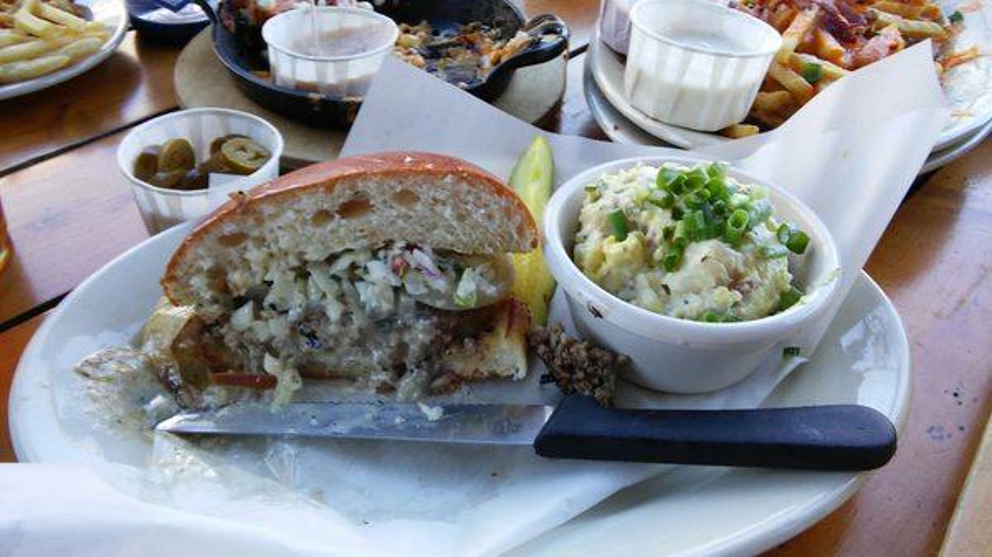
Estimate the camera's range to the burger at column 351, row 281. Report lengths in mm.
373
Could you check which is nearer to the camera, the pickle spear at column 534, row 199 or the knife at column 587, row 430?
knife
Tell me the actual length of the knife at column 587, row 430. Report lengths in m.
0.213
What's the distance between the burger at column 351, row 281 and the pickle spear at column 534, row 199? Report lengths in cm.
7.9
